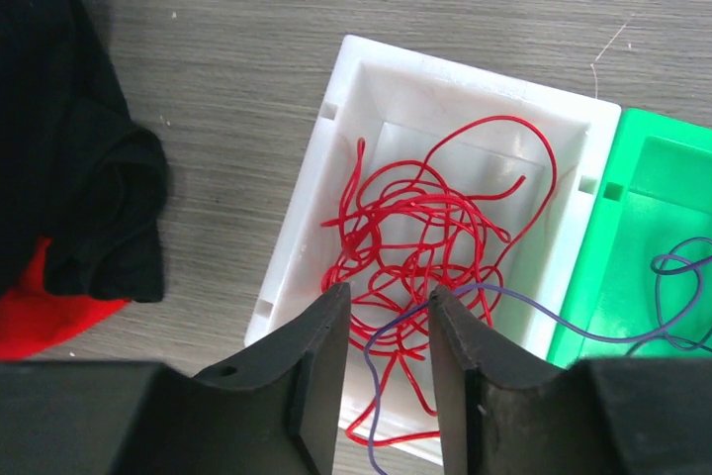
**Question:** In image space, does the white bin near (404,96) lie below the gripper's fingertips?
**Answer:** No.

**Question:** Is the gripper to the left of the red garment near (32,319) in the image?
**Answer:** no

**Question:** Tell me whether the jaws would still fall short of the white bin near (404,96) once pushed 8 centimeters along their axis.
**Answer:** yes

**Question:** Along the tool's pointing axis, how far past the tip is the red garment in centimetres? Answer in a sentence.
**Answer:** Along where the gripper points, the separation between its tips and the red garment is 5.1 centimeters.

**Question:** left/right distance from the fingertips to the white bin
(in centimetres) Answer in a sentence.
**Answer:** Taken left-right from the claw, the white bin is located 0.8 centimeters to the right.

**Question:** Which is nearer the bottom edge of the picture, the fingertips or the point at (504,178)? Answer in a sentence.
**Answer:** The fingertips are closer to the bottom edge than the point at (504,178).

